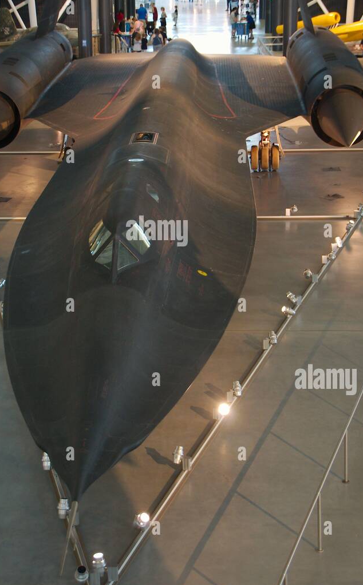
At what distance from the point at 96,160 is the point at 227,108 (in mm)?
3238

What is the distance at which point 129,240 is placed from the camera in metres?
5.70

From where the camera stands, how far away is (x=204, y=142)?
9.36 meters

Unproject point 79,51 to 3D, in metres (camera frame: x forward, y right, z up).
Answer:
(17.84, -2.51, 5.95)

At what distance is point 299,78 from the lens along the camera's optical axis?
11.6 m

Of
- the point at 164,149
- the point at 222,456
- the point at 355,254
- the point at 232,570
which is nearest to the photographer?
the point at 232,570

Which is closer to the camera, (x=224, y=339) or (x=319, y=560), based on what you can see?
(x=319, y=560)

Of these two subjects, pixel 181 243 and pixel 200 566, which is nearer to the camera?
pixel 200 566

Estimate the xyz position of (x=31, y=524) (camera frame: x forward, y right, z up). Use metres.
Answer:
(5.29, -1.07, -1.65)

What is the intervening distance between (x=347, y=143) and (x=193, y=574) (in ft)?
22.1

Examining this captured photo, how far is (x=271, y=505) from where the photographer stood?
17.9 feet

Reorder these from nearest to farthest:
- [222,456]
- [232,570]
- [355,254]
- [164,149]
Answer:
[232,570], [222,456], [164,149], [355,254]

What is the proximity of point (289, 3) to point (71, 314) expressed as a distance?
11.6 m

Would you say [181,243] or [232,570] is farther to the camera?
[181,243]

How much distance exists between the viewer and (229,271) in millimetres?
6610

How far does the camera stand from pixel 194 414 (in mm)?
6546

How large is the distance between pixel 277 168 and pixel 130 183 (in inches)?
294

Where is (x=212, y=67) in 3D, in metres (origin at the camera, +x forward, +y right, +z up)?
(13.35, 0.57, 4.12)

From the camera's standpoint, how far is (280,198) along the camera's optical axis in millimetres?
11923

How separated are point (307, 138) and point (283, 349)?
9.18m

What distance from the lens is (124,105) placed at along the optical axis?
35.5 feet

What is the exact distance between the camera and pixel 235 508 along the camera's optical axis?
17.8ft

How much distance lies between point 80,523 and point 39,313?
1639 millimetres
